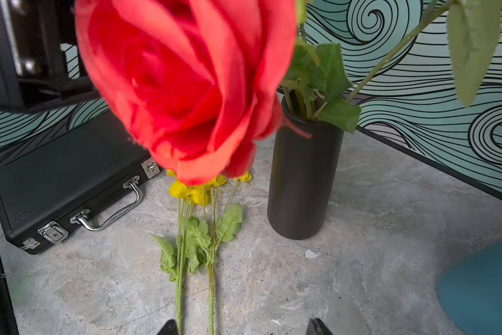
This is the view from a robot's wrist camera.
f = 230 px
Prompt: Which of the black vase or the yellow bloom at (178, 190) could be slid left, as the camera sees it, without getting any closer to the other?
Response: the yellow bloom

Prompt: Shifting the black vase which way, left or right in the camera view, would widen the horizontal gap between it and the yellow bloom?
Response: right

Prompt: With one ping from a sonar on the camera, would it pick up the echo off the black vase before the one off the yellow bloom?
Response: yes

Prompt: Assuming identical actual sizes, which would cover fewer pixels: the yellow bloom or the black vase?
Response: the yellow bloom

